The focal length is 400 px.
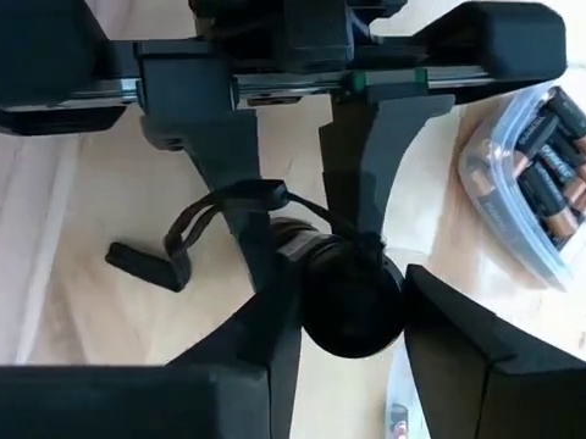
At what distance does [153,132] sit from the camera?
11.1 centimetres

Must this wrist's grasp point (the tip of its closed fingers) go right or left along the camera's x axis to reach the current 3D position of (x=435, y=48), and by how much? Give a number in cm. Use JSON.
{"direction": "right", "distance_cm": 3.2}

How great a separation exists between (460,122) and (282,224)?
12.9 cm

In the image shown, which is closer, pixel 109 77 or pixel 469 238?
pixel 109 77

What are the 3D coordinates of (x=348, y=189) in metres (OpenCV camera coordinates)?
(0.020, -0.010, 0.139)

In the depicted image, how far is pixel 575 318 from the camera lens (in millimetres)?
245

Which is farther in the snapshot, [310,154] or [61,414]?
[310,154]

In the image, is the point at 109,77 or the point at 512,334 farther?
the point at 109,77

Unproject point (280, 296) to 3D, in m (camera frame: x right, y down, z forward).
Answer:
(-0.003, 0.017, 0.085)

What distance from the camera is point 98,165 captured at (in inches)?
7.02

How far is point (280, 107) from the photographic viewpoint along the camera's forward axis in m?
0.198

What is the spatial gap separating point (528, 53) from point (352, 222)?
3.13 inches

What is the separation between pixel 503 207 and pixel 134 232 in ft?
0.603

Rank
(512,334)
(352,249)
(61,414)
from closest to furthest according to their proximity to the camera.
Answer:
1. (61,414)
2. (512,334)
3. (352,249)

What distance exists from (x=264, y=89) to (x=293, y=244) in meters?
0.052

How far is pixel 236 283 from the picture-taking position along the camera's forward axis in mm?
193

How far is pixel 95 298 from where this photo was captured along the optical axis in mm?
178

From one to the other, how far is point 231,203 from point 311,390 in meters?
0.125

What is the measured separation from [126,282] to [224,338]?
130mm

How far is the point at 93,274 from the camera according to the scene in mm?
178

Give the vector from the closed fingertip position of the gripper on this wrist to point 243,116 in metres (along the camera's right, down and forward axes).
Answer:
(-0.033, -0.048, 0.005)

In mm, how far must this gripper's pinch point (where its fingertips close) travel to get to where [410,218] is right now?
119

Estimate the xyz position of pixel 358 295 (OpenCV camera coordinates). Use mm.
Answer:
(15, 18, 91)

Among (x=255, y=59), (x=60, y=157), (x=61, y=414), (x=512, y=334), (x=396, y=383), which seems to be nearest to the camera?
(x=61, y=414)

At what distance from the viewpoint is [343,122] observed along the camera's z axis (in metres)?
0.142

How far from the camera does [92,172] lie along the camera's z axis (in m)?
0.178

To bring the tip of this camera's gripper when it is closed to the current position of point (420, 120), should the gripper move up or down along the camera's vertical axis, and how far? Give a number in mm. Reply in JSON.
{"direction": "up", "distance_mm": 51}
